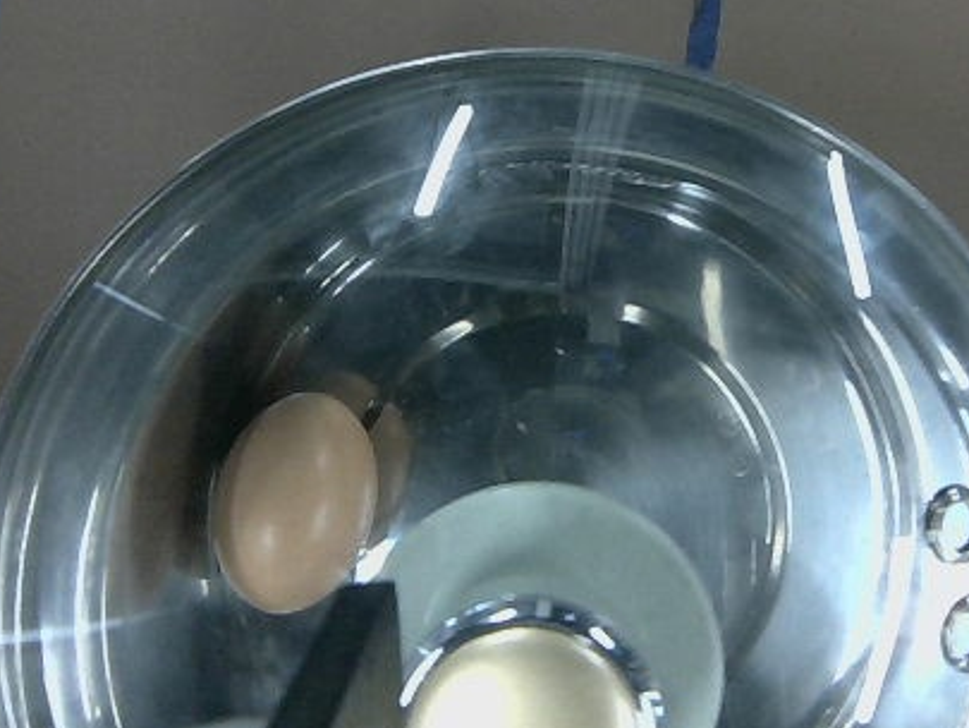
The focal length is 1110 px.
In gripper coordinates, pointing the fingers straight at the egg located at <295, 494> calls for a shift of 9.8 centimetres left and 3.4 centimetres down.
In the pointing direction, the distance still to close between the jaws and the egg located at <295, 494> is 13.4 centimetres.
